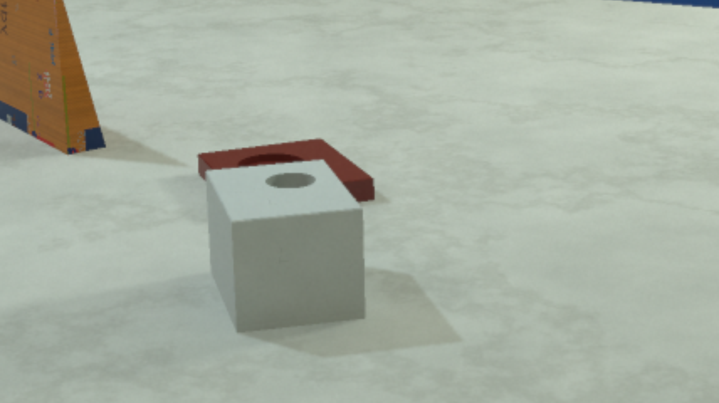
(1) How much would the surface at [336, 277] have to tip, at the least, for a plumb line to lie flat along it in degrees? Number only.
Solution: 0
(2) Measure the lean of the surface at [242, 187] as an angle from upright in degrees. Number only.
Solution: 90
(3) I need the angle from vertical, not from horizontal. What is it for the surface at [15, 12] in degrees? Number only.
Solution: 0
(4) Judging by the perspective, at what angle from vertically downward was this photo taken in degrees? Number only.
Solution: 71
